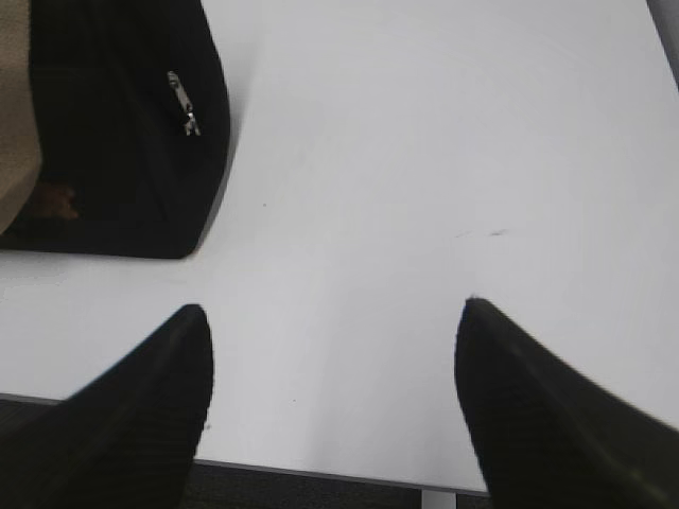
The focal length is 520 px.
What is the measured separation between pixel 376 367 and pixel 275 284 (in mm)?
91

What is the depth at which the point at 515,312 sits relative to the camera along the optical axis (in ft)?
1.177

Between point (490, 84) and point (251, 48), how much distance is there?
22.5 centimetres

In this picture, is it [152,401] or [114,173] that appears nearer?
[152,401]

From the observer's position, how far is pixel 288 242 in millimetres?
388

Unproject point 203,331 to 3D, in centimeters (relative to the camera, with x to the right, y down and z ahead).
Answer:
(-2.9, 2.0, 11.0)

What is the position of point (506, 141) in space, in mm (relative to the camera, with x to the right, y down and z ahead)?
(138, -79, 438)

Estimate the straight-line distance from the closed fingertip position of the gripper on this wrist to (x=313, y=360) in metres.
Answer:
0.228

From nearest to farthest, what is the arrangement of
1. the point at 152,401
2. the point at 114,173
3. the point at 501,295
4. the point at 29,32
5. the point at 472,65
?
the point at 152,401
the point at 29,32
the point at 114,173
the point at 501,295
the point at 472,65

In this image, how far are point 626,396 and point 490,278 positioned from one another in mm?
109

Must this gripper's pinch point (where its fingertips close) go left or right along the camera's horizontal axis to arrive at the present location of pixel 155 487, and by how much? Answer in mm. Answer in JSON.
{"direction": "left", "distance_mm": 30}

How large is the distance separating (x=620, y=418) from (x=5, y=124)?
1.000 feet

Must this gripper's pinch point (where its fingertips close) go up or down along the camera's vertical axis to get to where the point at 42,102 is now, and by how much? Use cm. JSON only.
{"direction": "up", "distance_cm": 9.2}

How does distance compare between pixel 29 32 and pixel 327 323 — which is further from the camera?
pixel 327 323

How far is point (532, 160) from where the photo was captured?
427mm

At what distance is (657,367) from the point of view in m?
0.339

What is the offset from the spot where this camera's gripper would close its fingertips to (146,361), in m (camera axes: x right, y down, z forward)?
(-0.033, -0.004, -0.030)

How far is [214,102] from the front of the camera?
377 millimetres

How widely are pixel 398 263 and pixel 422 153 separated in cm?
10.7

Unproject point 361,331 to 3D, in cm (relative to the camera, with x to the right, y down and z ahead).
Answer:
(1.3, 6.5, 35.2)

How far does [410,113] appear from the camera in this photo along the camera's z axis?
455mm

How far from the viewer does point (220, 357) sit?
0.343m

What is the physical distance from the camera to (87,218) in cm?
34.0

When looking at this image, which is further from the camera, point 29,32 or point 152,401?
point 29,32

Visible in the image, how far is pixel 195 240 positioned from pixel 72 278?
0.091 metres

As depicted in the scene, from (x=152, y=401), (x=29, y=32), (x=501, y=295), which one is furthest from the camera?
(x=501, y=295)

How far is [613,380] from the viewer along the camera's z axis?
0.335m
